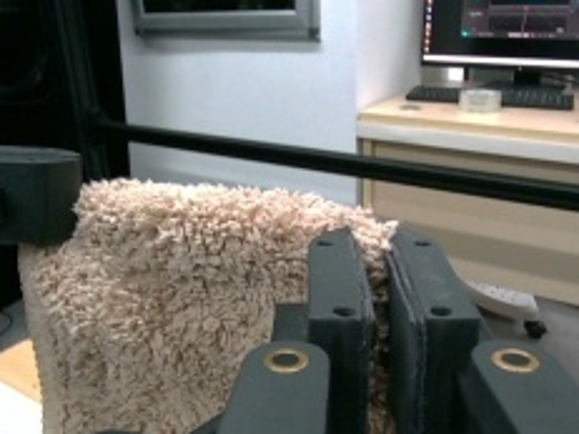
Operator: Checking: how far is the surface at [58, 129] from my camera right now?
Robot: 1617 mm
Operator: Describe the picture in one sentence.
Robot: Dark gripper fingers hold a fluffy beige cloth near a black horizontal bar, with a desk, keyboard and monitor in the background.
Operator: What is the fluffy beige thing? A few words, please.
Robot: A fluffy towel or cloth
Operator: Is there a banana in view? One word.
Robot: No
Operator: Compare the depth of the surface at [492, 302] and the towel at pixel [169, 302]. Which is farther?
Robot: The surface at [492, 302]
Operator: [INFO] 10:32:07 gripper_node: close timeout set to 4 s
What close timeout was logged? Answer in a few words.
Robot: 4 s
